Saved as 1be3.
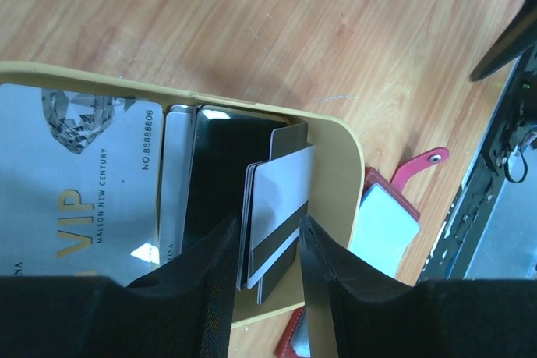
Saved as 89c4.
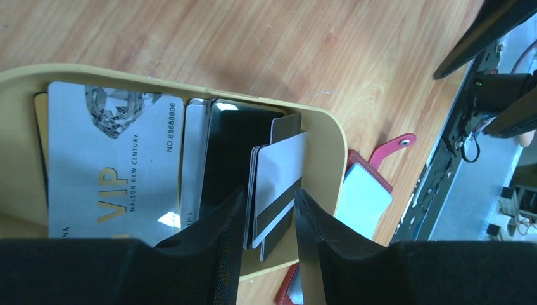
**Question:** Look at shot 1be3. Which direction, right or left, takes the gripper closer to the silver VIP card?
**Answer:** Left.

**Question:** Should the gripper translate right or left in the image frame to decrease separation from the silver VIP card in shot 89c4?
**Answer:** Left.

